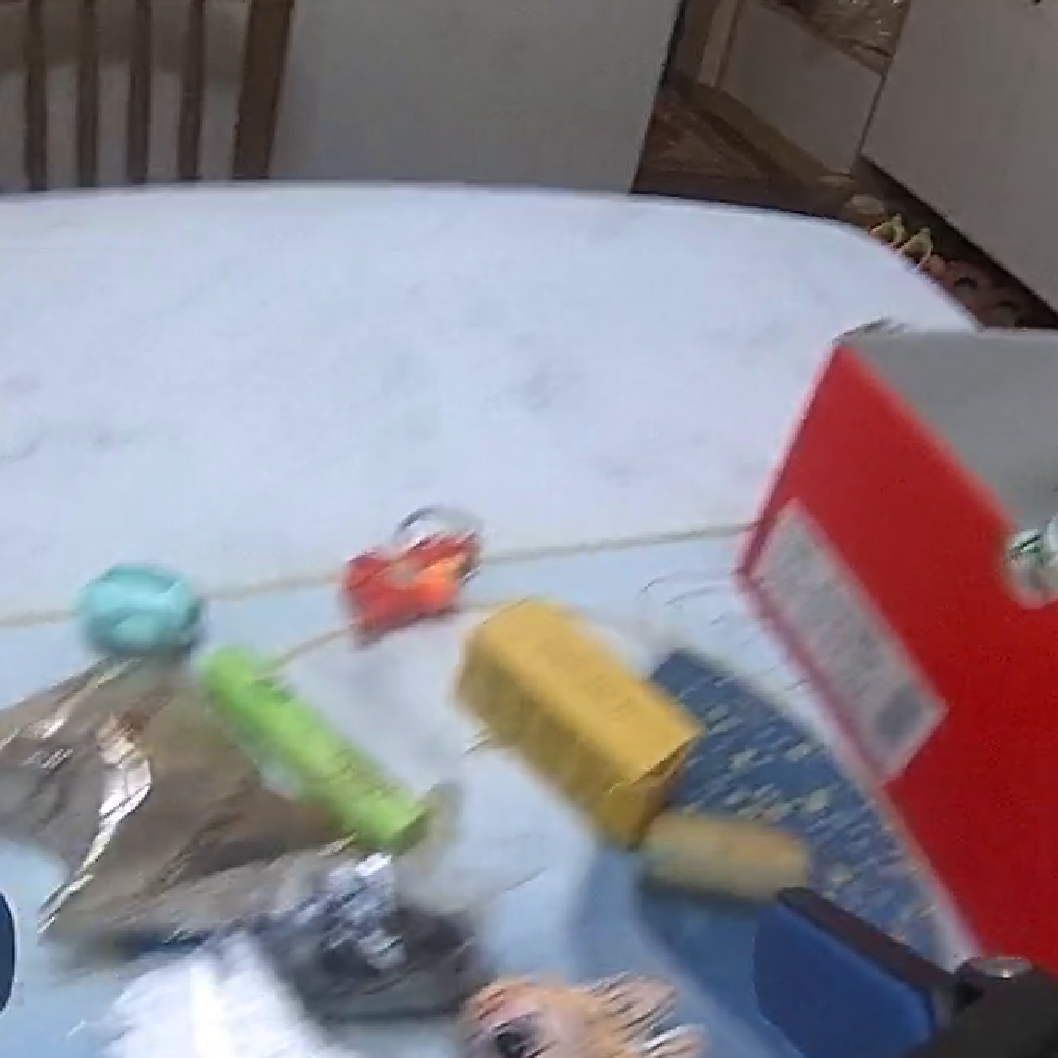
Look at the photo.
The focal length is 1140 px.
the yellow box at pixel (538, 673) - width (inches):
1.6
length of the yellow box at pixel (538, 673) (inches):
2.9
range to the red-rimmed box at pixel (1031, 763) (inches):
11.5
sensor-to-yellow box at pixel (538, 673) distance (inches):
13.1
